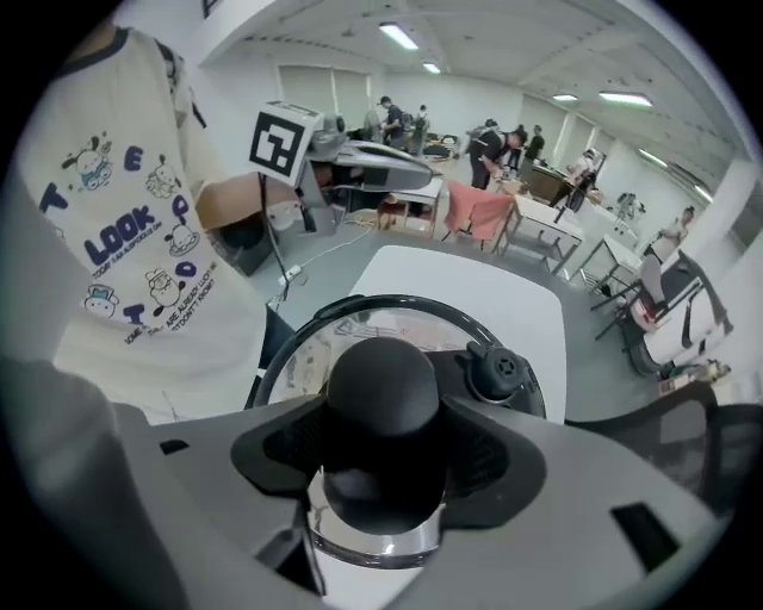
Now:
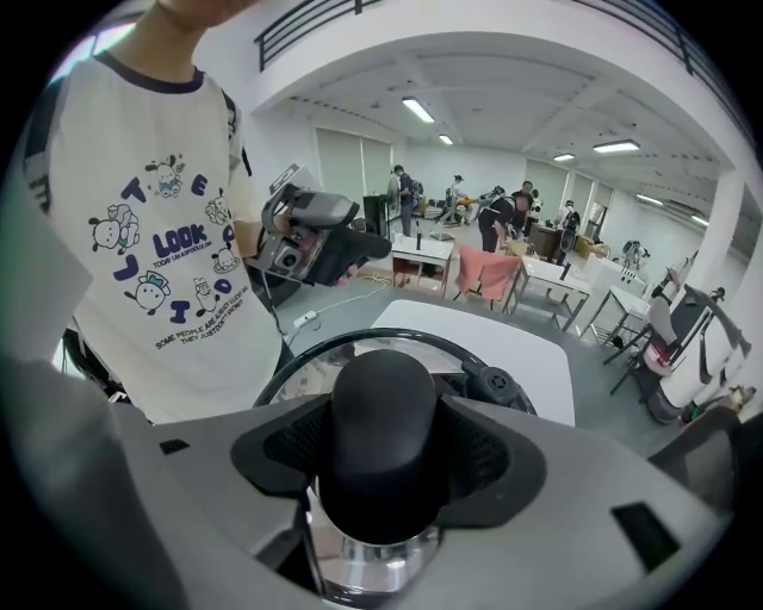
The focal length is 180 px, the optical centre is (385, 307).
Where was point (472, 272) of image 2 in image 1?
[462, 211]
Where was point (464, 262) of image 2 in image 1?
[454, 201]
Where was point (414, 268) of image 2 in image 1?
[400, 208]
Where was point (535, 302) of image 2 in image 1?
[527, 243]
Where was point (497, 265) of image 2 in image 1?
[489, 203]
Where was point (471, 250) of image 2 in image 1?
[461, 188]
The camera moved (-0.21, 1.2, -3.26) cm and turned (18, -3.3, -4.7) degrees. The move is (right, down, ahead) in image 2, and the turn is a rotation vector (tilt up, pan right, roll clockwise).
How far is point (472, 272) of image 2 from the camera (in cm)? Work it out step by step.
Match in image 1: (462, 211)
Lens distortion: too large to triangulate
Depth ≈ 196.9 cm
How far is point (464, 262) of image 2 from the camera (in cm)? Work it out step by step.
Match in image 1: (454, 201)
Lens distortion: too large to triangulate
Depth ≈ 200.3 cm
